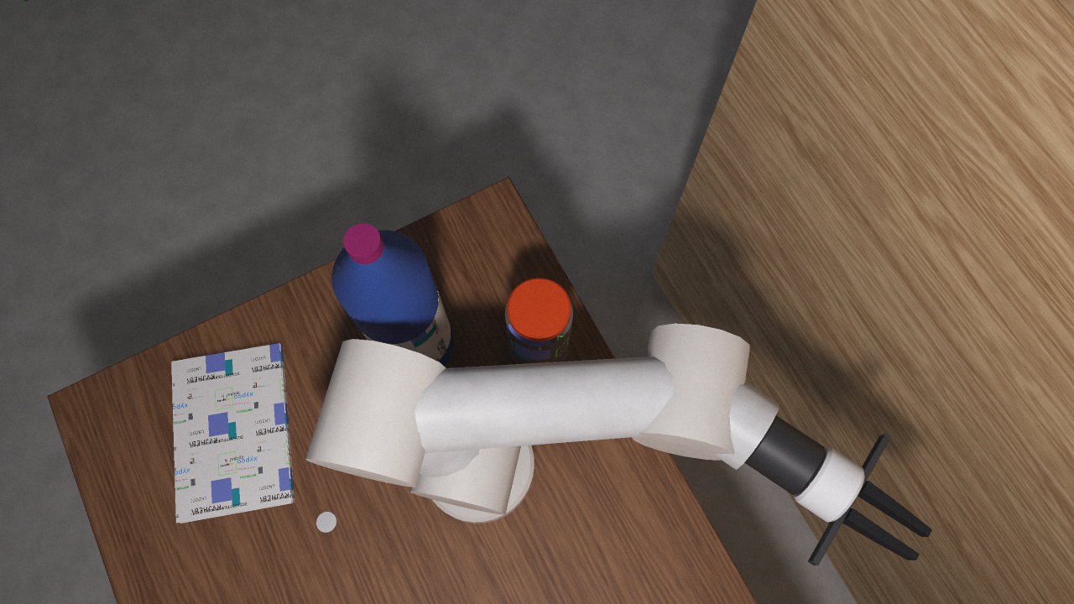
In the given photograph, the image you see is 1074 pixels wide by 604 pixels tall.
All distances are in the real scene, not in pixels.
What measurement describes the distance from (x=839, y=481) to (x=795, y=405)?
765 mm

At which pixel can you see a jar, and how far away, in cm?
(539, 322), 78.4 cm

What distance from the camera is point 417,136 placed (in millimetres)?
1939

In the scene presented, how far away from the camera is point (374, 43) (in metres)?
2.027

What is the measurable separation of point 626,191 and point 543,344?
1.154 m

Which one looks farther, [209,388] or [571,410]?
[209,388]

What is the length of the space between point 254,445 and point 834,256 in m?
0.770

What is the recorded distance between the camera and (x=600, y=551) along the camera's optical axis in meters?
0.860

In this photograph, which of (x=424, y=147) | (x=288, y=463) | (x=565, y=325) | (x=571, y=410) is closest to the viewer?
(x=571, y=410)

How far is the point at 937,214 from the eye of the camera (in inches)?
32.64

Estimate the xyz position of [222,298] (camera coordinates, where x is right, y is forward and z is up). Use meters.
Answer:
(-0.720, 1.803, 0.009)

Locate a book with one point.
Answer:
(231, 433)

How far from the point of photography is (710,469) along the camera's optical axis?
66.04 inches

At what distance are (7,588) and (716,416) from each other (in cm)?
161.4

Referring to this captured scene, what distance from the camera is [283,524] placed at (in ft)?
2.852

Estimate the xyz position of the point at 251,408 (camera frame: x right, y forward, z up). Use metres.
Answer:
(-0.327, 0.900, -0.121)

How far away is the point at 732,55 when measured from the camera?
79.27 inches

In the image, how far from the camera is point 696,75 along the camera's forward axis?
199.4 cm

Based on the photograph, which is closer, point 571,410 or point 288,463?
point 571,410
